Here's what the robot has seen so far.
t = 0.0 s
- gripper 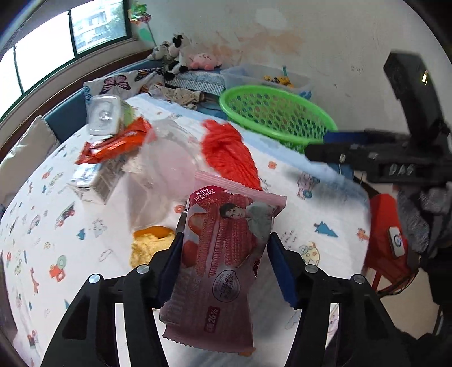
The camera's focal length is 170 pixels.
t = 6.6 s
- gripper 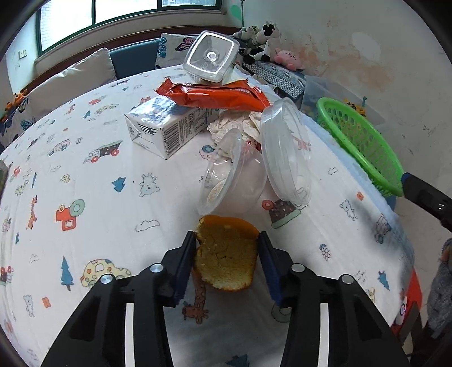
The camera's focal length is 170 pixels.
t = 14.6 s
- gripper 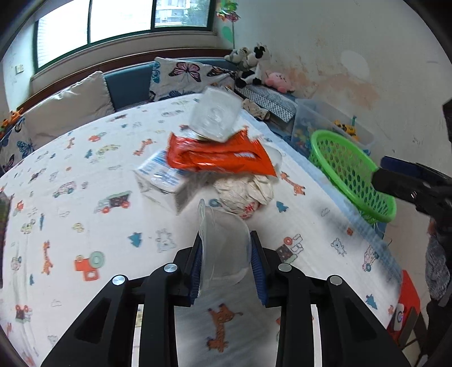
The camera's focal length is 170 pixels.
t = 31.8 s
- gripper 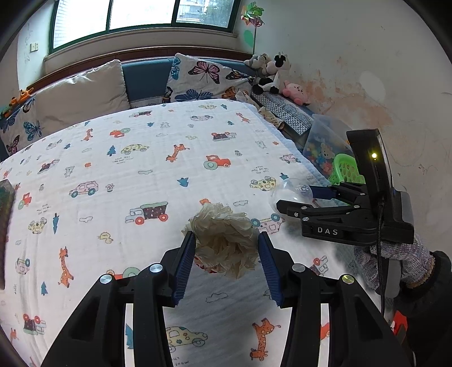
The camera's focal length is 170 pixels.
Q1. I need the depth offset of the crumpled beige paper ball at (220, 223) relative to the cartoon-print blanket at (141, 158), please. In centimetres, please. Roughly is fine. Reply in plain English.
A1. Roughly -14cm.

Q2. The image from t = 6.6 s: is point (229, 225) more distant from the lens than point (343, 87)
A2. Nope

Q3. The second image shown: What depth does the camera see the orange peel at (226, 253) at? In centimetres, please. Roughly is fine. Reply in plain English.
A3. Roughly 11cm.

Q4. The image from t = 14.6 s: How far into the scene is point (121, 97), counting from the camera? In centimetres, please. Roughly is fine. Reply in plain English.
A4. The depth is 85cm.

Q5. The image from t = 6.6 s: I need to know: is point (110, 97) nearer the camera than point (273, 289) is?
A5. Nope

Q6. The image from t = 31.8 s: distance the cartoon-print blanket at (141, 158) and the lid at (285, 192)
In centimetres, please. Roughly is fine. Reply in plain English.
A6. Roughly 24cm in a straight line.

